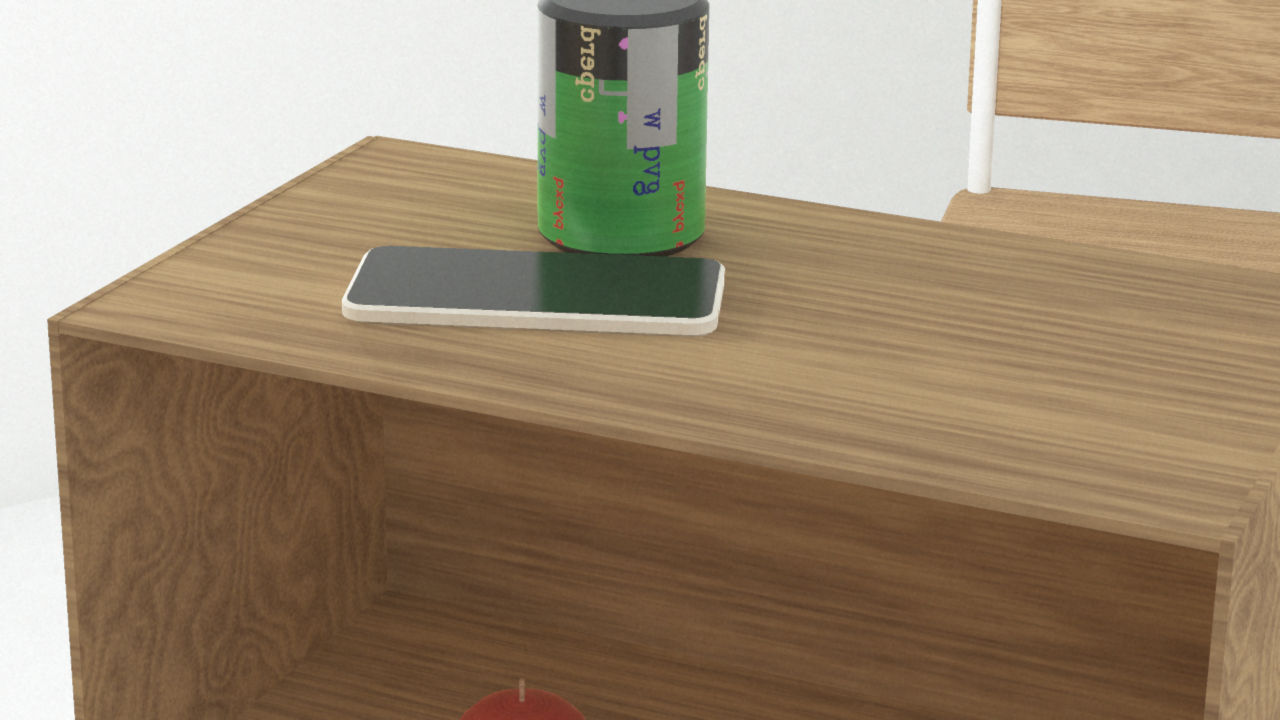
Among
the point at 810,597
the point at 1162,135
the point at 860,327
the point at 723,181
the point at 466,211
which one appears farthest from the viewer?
the point at 1162,135

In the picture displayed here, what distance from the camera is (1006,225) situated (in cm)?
349.6

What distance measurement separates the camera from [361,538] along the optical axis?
1501 millimetres

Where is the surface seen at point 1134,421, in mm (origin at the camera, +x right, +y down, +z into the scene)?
(188, 23, 1133)

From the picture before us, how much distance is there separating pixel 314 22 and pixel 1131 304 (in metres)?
2.686

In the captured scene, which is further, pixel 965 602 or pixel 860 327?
pixel 965 602

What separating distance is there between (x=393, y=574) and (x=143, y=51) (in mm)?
2293

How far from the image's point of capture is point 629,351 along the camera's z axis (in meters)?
1.194

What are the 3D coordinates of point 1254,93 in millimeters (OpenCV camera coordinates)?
(720, -312, 3490)

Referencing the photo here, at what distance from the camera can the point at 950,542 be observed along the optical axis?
1393mm

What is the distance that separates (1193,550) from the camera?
1.343 m

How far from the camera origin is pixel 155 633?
1.330m

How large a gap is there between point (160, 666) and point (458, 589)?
0.722 ft

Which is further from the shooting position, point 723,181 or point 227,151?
point 723,181

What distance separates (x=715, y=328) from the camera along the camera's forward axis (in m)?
1.213

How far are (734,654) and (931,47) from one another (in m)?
2.994

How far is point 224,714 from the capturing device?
55.13 inches

